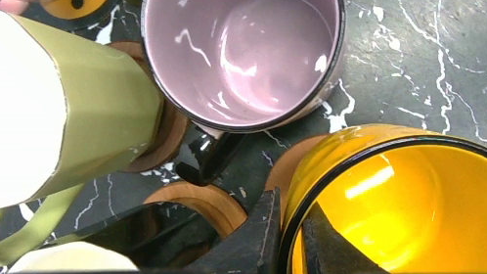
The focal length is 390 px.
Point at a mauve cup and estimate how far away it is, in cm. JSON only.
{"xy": [243, 11], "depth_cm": 24.1}
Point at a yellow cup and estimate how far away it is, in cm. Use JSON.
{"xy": [428, 204], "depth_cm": 17.4}
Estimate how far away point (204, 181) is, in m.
0.191
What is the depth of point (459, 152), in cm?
13.5
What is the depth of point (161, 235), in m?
0.188
